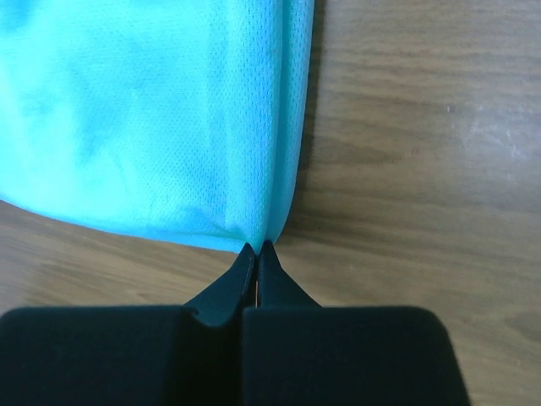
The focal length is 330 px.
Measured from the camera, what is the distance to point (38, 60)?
0.138 meters

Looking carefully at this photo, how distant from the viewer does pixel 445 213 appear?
0.123 metres

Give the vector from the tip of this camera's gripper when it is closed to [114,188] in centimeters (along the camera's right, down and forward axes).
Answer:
(-6.9, -2.7, 0.7)

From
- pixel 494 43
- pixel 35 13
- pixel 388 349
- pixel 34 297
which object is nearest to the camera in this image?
pixel 388 349

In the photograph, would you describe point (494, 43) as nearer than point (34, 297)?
Yes

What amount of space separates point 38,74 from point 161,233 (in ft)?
0.284

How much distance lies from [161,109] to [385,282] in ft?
0.400

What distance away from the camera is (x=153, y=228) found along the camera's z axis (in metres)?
0.157

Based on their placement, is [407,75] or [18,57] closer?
[407,75]

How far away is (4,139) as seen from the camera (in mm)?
168

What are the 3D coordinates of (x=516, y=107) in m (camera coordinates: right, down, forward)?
(0.072, -0.029, 0.097)

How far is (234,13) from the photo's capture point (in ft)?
0.336

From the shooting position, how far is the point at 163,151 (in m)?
0.137

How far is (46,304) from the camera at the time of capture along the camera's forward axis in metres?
0.318

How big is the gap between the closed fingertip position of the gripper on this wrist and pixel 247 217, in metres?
0.021

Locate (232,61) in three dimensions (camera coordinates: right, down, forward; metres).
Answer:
(-0.013, -0.047, 0.109)

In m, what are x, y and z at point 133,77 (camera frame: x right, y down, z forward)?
(-0.054, -0.049, 0.126)

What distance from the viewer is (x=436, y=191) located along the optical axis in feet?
0.392

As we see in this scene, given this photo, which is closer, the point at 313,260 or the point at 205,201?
the point at 205,201

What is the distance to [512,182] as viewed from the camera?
109mm

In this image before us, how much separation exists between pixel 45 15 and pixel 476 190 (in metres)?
0.174

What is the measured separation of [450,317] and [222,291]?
0.380 ft

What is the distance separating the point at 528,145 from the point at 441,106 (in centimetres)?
2.9

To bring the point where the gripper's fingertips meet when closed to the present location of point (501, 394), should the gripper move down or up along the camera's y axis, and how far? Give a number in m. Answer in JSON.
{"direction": "down", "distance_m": 0.077}

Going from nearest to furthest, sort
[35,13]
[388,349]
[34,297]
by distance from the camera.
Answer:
[388,349], [35,13], [34,297]

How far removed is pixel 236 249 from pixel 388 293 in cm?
7.4

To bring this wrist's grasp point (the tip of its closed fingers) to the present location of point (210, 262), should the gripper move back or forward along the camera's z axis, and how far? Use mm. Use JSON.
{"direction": "forward", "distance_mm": 40}
